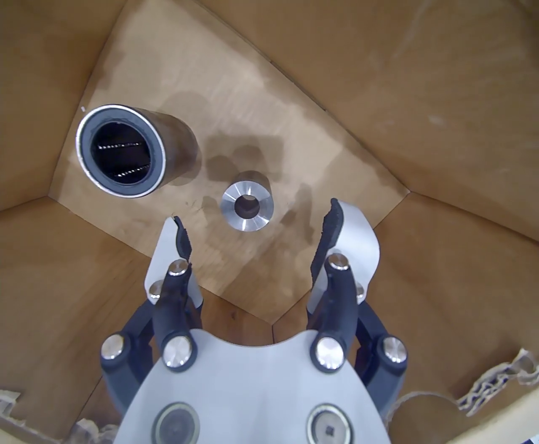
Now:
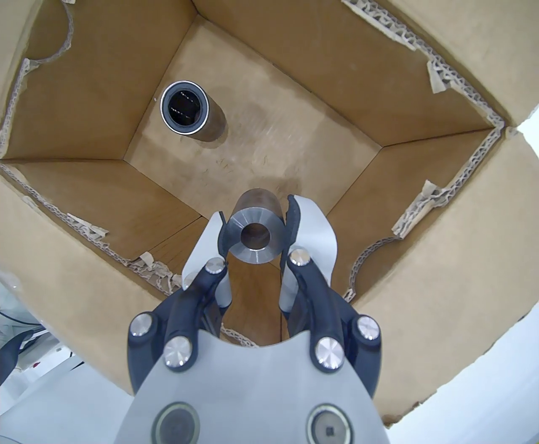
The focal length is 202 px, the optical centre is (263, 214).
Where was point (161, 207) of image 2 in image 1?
[107, 282]
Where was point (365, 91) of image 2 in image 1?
[435, 149]
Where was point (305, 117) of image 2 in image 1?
[316, 147]
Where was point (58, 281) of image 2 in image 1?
out of view
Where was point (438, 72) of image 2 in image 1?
out of view
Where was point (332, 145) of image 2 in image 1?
[348, 186]
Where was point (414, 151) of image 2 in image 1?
[479, 240]
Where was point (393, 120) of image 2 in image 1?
[458, 190]
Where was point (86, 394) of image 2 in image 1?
out of view
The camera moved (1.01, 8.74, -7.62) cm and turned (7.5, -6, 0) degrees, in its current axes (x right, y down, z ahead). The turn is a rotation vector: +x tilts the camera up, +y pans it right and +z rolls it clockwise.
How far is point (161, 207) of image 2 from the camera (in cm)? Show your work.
In image 1: (107, 282)
Lens distortion: small
With the camera's turn undone = (107, 282) rotated by (-7.5, 6, 0) degrees = (131, 307)
Shift in y = 307 - 207 = 100 px
Pixels from centre = 307 - 214 = 93 px
Depth = (focal length × move down - pixels from centre × move ahead) / shift = (202 × 8.74 - 93 × (-7.62)) / 100 = (1765.48 - (-708.66)) / 100 = 2474.14 / 100 = 24.7 cm
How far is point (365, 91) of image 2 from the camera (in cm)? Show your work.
In image 1: (435, 149)
Lens distortion: too large to triangulate
Depth by eye ≈ 16.8 cm
